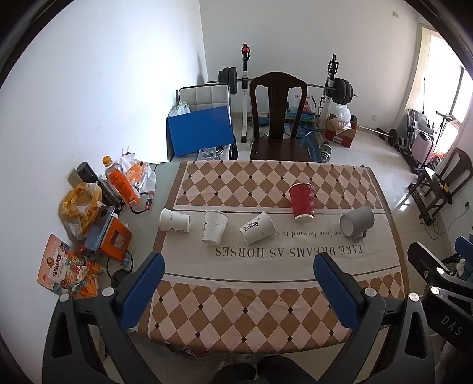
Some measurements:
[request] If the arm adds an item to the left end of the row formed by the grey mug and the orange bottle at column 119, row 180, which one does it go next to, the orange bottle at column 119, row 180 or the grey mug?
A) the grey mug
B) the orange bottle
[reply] B
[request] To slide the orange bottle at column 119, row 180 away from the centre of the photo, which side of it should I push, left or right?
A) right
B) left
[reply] A
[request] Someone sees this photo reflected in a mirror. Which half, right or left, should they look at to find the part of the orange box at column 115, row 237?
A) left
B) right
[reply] B
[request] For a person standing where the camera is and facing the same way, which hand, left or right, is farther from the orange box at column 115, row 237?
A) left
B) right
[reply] B
